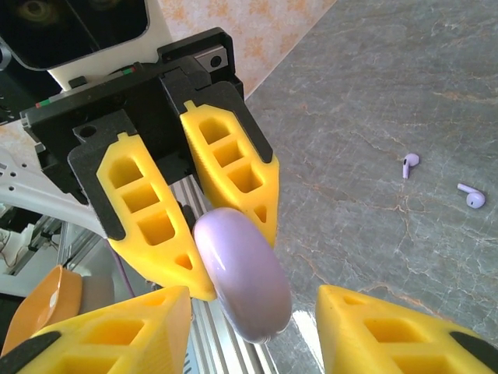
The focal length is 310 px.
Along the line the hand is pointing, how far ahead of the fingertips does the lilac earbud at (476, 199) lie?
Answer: ~0.201 m
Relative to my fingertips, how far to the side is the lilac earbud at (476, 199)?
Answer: 0.228 m right
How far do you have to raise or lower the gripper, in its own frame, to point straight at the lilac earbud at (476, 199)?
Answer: 0.075 m down
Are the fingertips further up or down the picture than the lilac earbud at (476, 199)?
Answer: down
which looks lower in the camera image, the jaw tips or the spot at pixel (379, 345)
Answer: the spot at pixel (379, 345)
